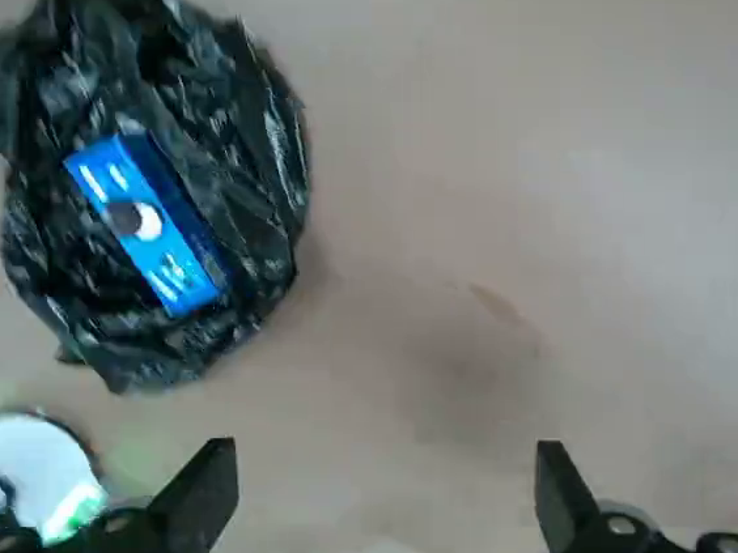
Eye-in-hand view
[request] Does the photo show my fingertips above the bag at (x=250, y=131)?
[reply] No.
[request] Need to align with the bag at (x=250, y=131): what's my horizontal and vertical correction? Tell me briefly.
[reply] 141 mm to the left and 145 mm up.
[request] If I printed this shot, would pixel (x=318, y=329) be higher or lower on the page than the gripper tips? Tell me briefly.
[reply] In the shot, pixel (x=318, y=329) appears higher than the gripper tips.
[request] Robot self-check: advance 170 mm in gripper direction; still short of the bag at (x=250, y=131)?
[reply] yes
